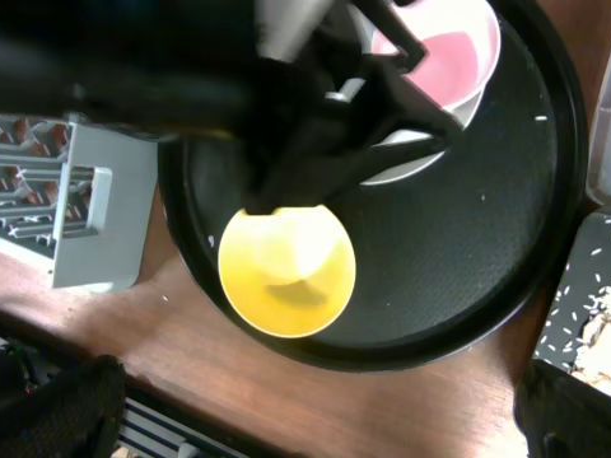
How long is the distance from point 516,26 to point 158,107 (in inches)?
11.82

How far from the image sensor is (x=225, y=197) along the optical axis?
0.408 metres

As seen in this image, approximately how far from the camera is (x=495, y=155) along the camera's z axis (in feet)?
1.075

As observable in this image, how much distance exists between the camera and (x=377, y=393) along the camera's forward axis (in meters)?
0.382

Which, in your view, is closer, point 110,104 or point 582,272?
point 110,104

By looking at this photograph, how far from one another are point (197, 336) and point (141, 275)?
0.090m

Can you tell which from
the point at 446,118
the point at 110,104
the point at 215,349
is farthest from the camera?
the point at 215,349

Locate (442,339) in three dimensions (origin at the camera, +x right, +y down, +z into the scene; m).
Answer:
(0.118, 0.094, 0.350)

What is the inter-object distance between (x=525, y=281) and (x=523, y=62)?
17.2cm

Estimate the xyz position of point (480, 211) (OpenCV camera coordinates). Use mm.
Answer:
(145, -14, 336)

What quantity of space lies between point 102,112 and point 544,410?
0.136 meters

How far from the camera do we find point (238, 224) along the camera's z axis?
354 mm

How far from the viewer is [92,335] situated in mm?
481

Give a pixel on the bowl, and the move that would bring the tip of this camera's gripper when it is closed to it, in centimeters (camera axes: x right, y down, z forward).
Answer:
[287, 270], offset (-2.0, 0.4, 29.5)

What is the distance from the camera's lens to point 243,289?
1.194 feet

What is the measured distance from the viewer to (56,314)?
1.624 feet

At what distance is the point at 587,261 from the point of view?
0.313m

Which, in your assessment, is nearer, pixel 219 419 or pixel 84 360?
pixel 219 419
